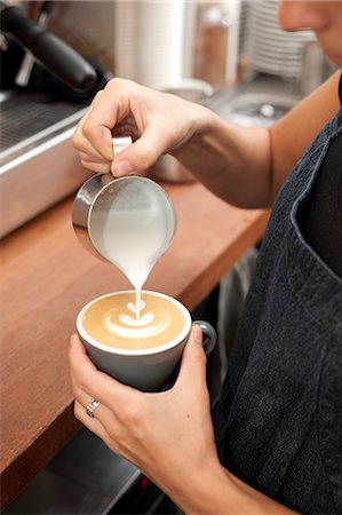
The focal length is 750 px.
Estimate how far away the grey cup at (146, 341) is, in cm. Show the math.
Endpoints: (78, 334), (216, 334)
Real size ≈ 13.2 cm
Apparent size = 216 - 78 = 138 px
Depth = focal length · real size / apparent size = 750 · 13.2 / 138 = 71.7 cm
